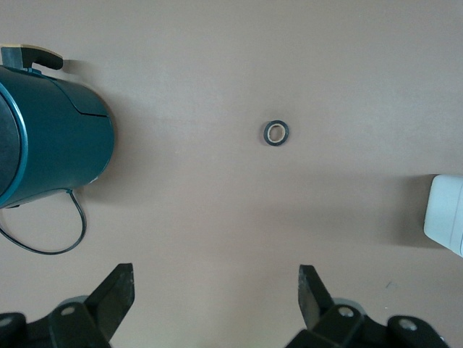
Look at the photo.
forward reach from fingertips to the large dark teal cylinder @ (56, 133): 27.2 cm.
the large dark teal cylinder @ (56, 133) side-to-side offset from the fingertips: Left: 26.2 cm.
